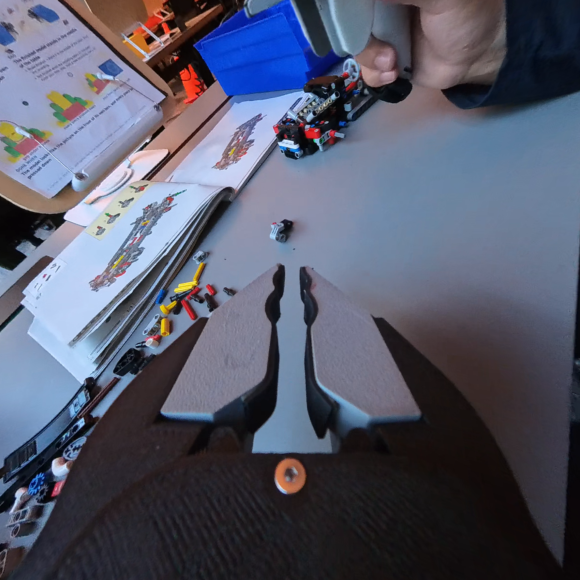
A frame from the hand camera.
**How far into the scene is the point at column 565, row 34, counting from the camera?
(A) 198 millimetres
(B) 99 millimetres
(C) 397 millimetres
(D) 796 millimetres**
A

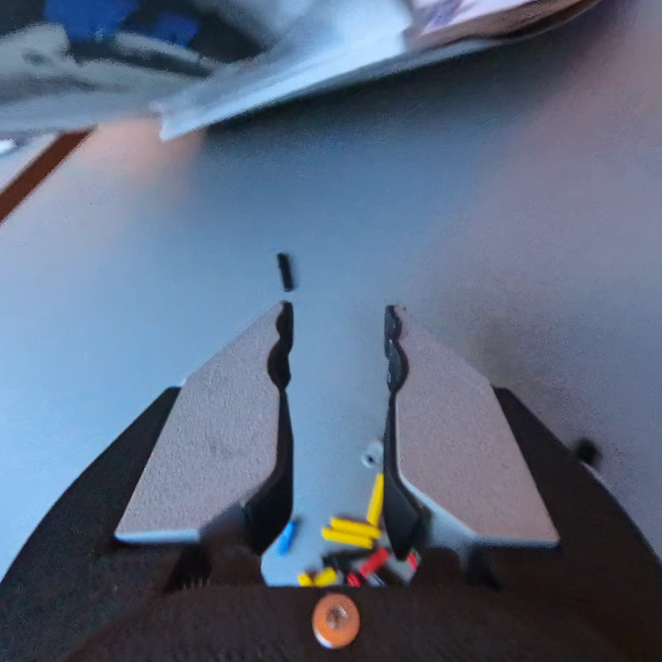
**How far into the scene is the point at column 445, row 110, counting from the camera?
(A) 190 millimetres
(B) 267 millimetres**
B

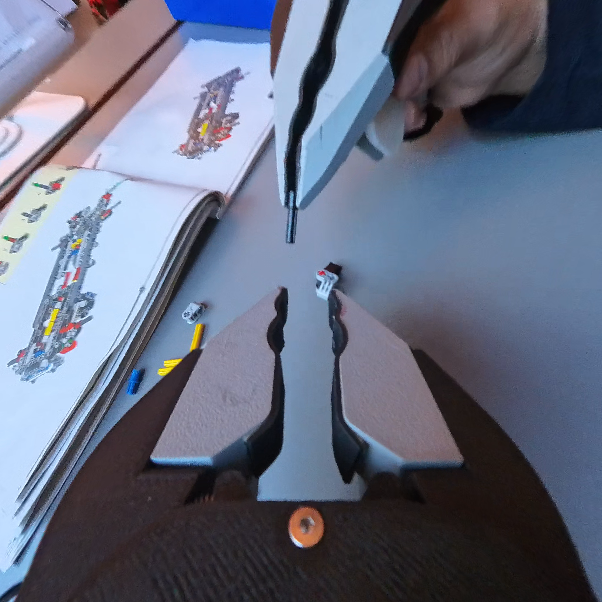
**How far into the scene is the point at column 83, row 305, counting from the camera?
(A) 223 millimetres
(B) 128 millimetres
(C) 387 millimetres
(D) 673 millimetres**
A

